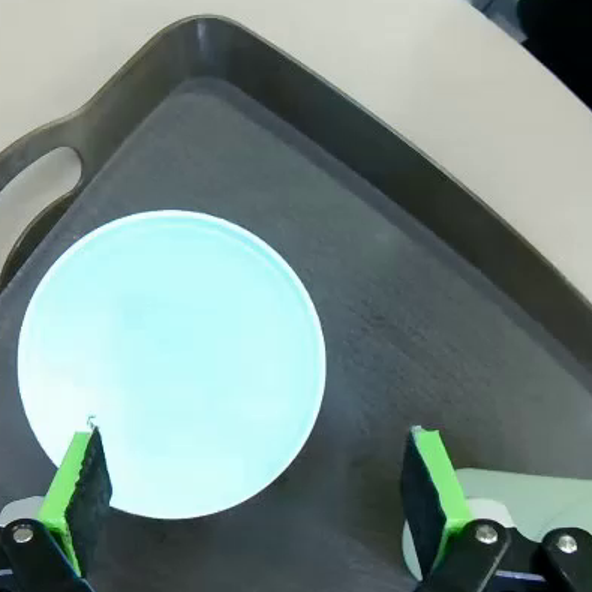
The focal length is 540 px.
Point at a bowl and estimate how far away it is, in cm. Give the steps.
Location: (171, 363)
Edge pixels: (46, 274), (300, 450)
Apparent size = sqrt((300 - 46)^2 + (450 - 274)^2) = 309 px
Real size: about 11.3 cm
Distance = focal length * real size / apparent size = 540 * 11.3 / 309 = 19.7 cm
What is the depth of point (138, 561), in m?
0.23
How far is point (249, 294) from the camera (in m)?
0.20
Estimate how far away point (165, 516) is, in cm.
18.4
